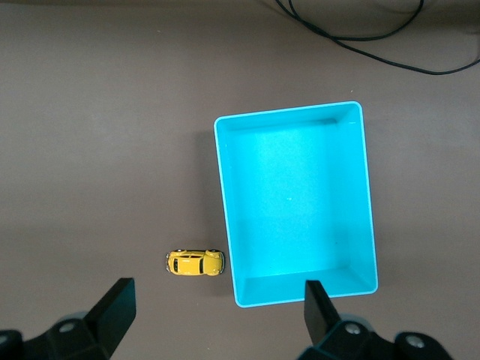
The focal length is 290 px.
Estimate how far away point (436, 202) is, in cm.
56.8
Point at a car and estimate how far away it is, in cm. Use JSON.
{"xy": [195, 263], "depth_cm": 55.2}
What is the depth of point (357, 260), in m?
0.52
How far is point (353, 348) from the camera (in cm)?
9.5
